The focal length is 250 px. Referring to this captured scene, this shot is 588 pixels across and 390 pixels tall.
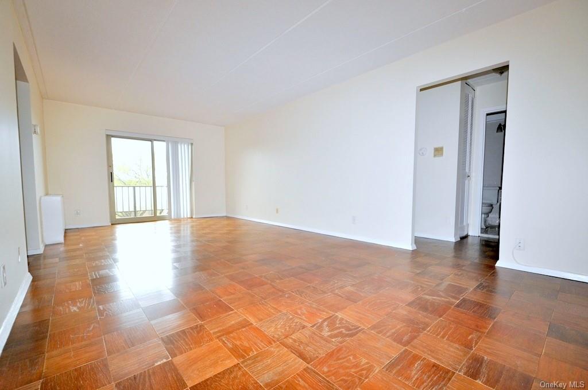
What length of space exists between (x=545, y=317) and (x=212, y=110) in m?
5.86

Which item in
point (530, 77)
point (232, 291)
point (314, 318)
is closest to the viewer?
point (314, 318)

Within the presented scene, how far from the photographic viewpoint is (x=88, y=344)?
1378mm

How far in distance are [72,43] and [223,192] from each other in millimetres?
4687

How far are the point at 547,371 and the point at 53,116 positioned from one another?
7.26 m

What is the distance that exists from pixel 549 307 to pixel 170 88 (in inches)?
207

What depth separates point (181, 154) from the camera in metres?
6.45

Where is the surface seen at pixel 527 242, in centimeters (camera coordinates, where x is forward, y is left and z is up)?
(254, -234, -47)

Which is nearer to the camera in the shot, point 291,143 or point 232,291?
point 232,291

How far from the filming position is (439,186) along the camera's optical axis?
13.6 ft

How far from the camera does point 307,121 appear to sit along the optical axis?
4.76 meters

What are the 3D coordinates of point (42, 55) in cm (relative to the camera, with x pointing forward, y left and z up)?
(312, 309, 171)

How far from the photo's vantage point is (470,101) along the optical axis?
13.9 feet

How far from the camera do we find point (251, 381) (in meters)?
1.11

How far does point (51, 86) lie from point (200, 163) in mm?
3148

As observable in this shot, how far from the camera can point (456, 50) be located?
2.90 meters

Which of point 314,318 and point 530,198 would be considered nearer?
point 314,318

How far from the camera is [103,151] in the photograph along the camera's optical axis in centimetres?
539

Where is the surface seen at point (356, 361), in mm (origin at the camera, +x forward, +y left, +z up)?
(1250, -309, -817)

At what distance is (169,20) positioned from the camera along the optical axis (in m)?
2.48

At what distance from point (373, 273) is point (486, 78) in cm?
387

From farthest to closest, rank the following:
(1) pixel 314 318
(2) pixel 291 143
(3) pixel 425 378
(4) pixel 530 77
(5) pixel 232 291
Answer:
1. (2) pixel 291 143
2. (4) pixel 530 77
3. (5) pixel 232 291
4. (1) pixel 314 318
5. (3) pixel 425 378

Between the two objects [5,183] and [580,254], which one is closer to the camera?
[5,183]
